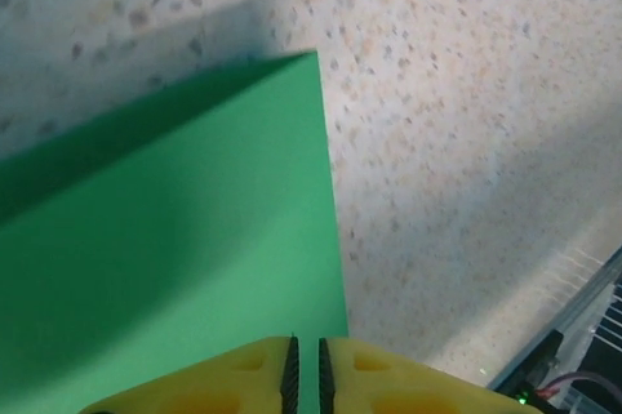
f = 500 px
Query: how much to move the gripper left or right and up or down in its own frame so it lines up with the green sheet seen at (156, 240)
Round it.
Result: 3 cm to the left and 2 cm up
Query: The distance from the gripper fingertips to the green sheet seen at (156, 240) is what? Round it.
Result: roughly 4 cm
